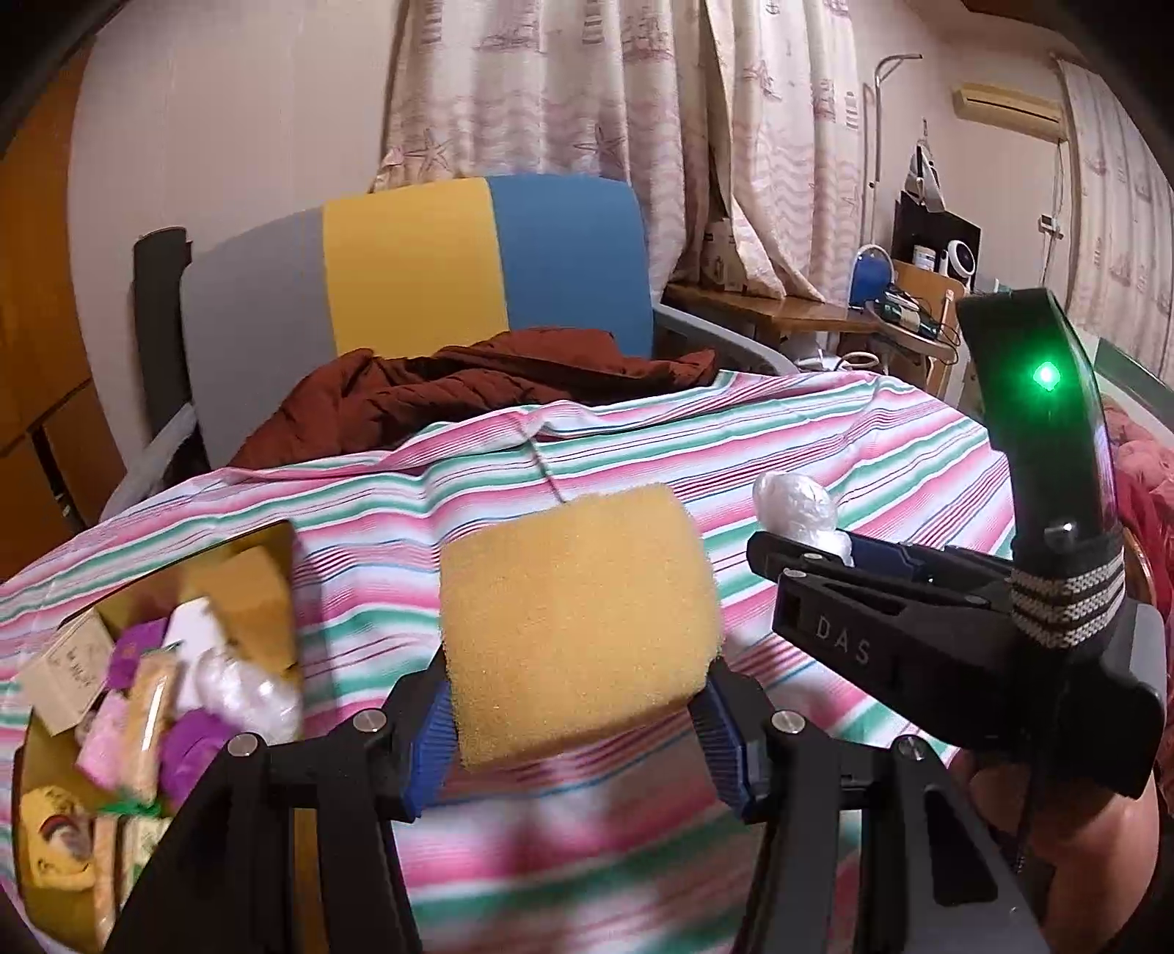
the yellow sponge vs the striped cloth farther: striped cloth
the yellow sponge grip opening (centimeters): 6.5
